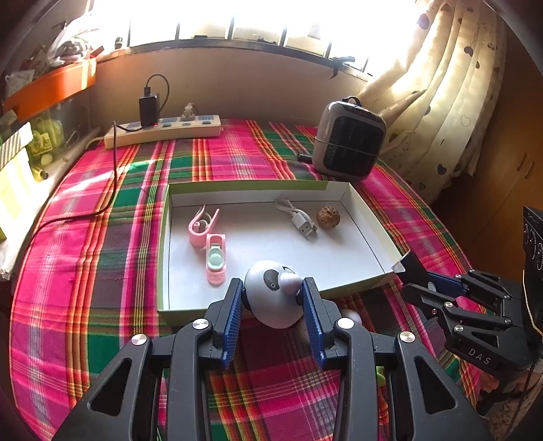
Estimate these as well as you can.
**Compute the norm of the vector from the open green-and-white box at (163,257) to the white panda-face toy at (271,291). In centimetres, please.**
around 10.4 centimetres

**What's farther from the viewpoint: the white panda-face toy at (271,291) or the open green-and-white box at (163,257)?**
the open green-and-white box

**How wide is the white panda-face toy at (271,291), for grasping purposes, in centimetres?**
around 2.8 centimetres

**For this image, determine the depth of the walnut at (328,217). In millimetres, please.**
around 242 millimetres

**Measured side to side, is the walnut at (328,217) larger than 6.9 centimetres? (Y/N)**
N

